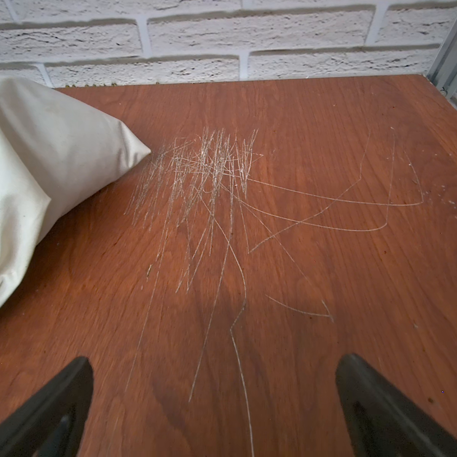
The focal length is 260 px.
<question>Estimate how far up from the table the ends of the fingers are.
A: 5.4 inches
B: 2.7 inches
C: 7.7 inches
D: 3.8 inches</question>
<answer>B: 2.7 inches</answer>
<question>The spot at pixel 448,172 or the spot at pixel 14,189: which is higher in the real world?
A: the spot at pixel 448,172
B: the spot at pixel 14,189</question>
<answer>B: the spot at pixel 14,189</answer>
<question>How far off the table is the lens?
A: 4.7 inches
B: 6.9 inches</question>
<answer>B: 6.9 inches</answer>
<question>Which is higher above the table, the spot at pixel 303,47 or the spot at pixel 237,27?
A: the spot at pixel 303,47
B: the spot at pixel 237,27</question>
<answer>B: the spot at pixel 237,27</answer>
